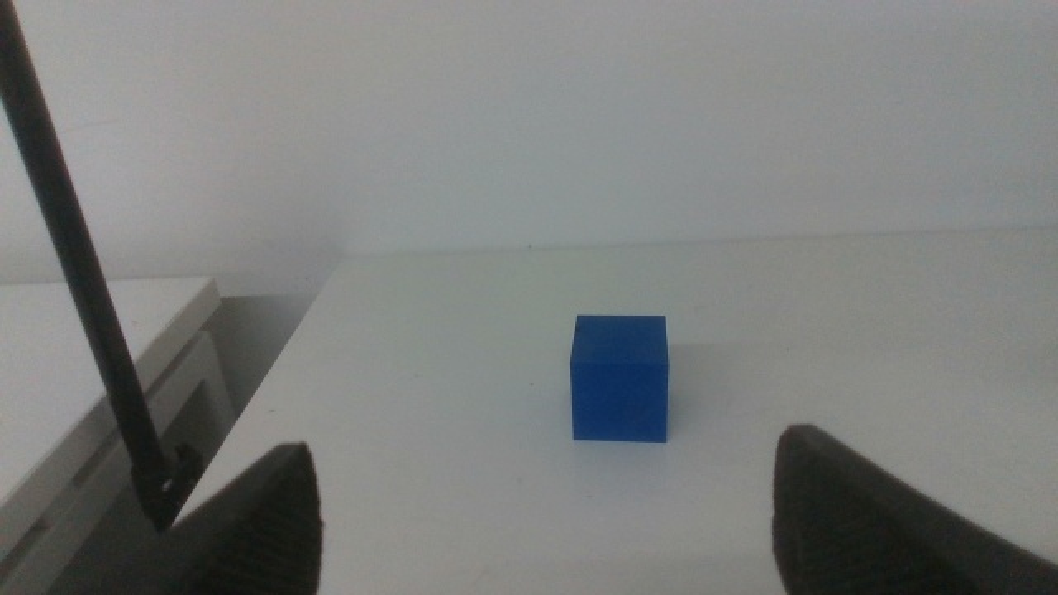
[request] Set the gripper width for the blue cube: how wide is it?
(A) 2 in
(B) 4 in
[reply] A
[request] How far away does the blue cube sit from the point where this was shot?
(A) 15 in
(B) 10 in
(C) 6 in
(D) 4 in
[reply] A
